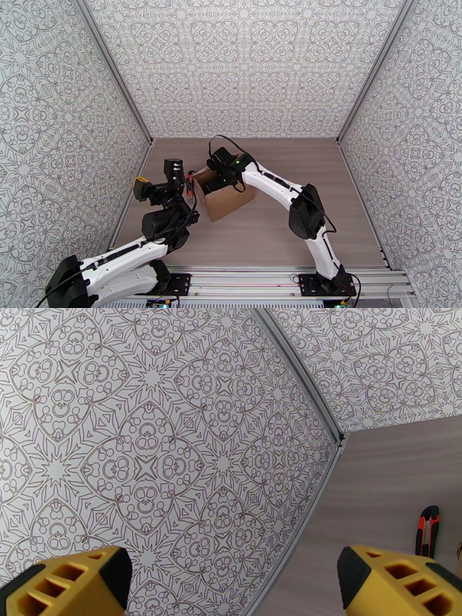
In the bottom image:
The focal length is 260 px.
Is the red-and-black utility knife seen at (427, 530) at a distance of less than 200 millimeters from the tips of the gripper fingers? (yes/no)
no

